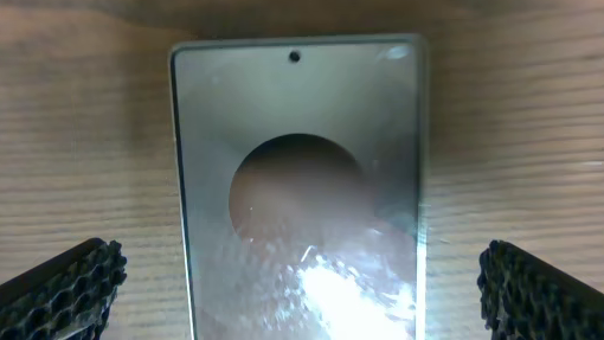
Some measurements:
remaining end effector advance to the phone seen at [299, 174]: 2.7 cm
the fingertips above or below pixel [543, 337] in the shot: above
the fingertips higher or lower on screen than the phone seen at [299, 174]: lower
